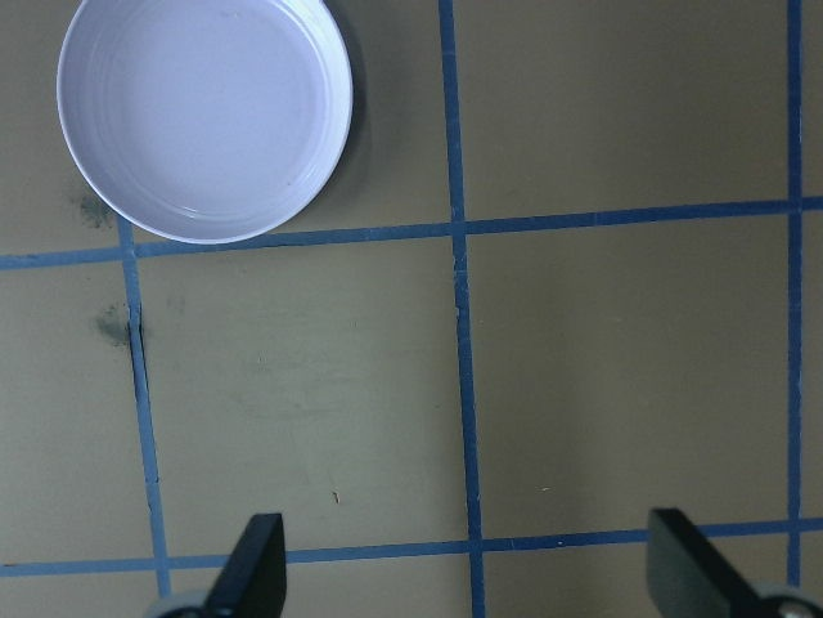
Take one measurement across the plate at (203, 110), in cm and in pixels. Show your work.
Physical size ≈ 19.5 cm
Edges: (61, 121), (349, 121)
Size in the image = 349 - 61 = 288 px
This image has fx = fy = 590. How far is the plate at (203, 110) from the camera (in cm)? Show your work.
Depth = focal length * physical size / size in the image = 590 * 19.5 / 288 = 39.9 cm
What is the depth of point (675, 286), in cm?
43.1
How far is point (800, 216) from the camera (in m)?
0.425
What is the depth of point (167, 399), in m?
0.445
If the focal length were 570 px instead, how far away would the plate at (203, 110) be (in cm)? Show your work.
Depth = focal length * physical size / size in the image = 570 * 19.5 / 288 = 38.6 cm
